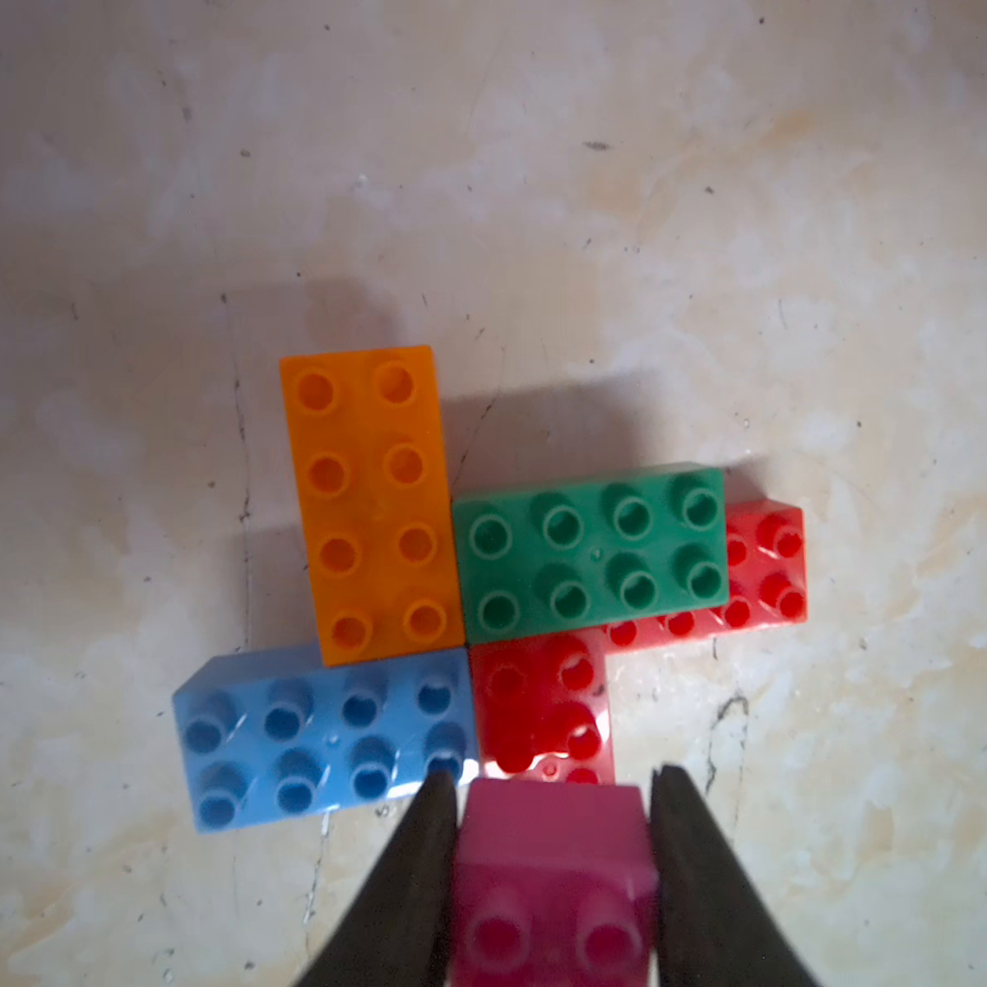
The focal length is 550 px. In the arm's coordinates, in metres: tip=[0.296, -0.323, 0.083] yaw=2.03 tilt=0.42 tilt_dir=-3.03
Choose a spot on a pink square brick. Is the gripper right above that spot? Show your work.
Pink square brick: at (554, 864)
Spot straight below the gripper: (548, 801)
Error right in the picture ~ -0.002 m
Error up in the picture ~ 0.001 m
Picture right, in the arm's axes = (cos(yaw), sin(yaw)) = (cos(2.03), sin(2.03)) = (-0.443, 0.896)
Picture up, in the arm's axes = (-sin(yaw), cos(yaw)) = (-0.896, -0.443)
Move = error right * picture right + error up * picture up = -0.002 * (-0.443, 0.896) + 0.001 * (-0.896, -0.443) = (0.000, -0.002) m
New position = tip + move = (0.296, -0.323) + (0.000, -0.002) = (0.296, -0.325) m
Length of the move = sqrt(0.000**2 + (-0.002)**2) = 0.002 m
Lined up (within 0.02 m)? 0.002 < 0.02, so yes
